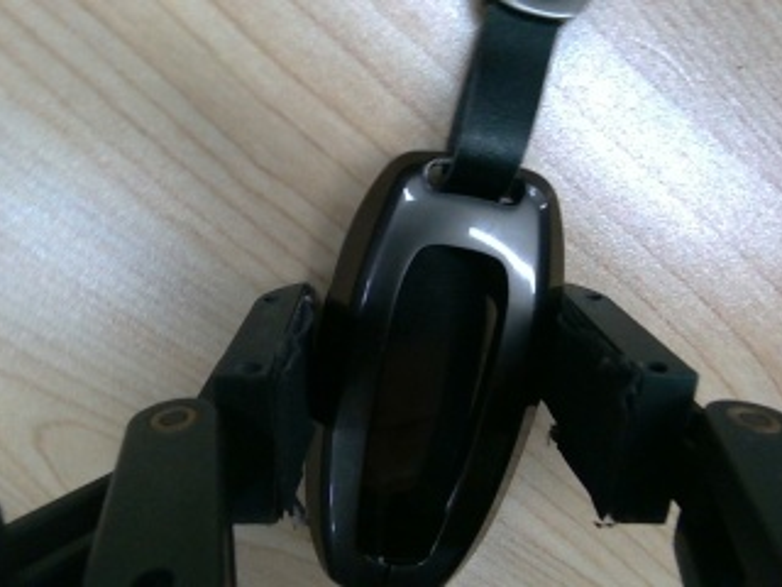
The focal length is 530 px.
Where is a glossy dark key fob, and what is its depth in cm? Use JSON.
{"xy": [421, 397], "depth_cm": 8.3}
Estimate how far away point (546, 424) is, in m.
0.11
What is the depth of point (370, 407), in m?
0.08
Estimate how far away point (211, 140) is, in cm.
10.0
